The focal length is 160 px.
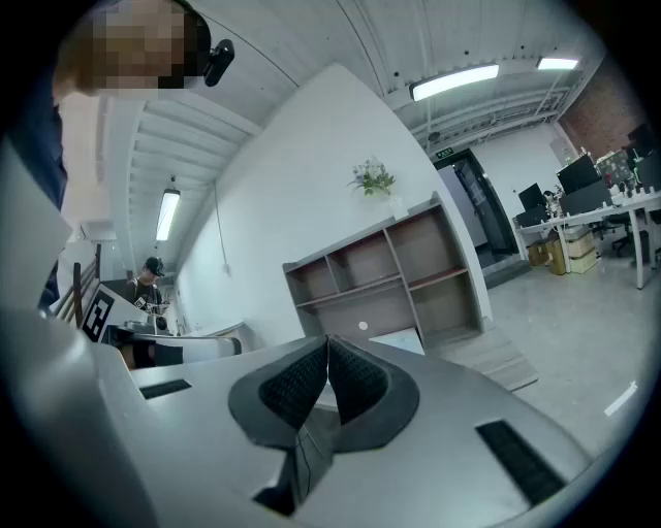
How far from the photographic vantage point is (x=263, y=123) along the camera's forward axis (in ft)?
3.959

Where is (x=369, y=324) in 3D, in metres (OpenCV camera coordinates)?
(0.207, 0.355, 0.815)

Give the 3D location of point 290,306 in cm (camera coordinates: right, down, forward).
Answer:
(-29.8, 33.8, 108.7)

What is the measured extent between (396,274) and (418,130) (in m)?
2.488

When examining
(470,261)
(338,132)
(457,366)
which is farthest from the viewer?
(338,132)

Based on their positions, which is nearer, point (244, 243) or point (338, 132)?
point (338, 132)

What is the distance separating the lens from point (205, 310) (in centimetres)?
202.9

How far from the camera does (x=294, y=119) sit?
1.011 meters

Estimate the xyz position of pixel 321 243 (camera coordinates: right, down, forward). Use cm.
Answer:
(-6.1, -10.1, 93.6)

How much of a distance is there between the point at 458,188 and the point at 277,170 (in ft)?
7.332

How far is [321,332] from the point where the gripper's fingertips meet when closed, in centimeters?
95.4

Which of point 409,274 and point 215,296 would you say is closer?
point 409,274

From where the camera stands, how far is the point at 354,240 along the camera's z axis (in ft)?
2.286

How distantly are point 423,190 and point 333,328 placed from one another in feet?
3.024

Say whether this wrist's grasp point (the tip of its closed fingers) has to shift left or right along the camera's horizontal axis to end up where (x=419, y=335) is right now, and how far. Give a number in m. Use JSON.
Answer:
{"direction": "right", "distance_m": 0.388}

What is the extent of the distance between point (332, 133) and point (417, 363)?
3.931ft

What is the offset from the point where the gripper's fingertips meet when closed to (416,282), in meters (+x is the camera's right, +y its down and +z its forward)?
(0.391, 0.045, 0.544)

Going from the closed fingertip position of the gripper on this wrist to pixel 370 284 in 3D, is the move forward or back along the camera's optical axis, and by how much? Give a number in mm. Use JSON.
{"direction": "forward", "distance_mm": 584}

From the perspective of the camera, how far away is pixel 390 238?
74.4 centimetres

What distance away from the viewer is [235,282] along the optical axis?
1.443 metres

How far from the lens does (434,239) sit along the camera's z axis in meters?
0.646

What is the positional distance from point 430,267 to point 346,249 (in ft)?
1.389

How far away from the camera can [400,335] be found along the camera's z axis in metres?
0.662

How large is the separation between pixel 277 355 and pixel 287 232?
1057mm

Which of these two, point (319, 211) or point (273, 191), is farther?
point (273, 191)

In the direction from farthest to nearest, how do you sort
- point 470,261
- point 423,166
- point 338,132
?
1. point 338,132
2. point 423,166
3. point 470,261

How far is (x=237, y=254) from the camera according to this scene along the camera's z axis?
1.407 meters
